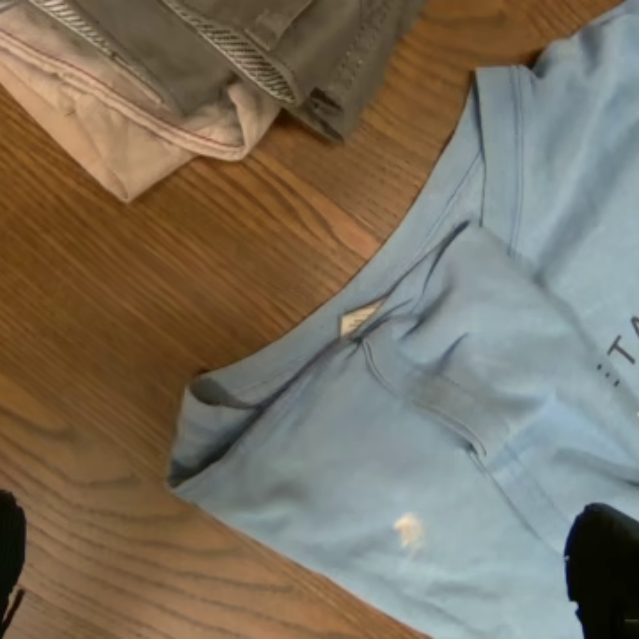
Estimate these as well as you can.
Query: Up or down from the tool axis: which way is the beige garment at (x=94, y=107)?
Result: Up.
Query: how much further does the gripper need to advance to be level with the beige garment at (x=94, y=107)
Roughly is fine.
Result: About 19 cm.
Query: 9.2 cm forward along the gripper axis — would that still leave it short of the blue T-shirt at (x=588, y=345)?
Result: Yes.
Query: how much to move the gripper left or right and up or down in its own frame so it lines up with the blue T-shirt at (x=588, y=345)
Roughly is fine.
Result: 14 cm right; 6 cm down.
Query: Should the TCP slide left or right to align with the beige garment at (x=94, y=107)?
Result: Left.
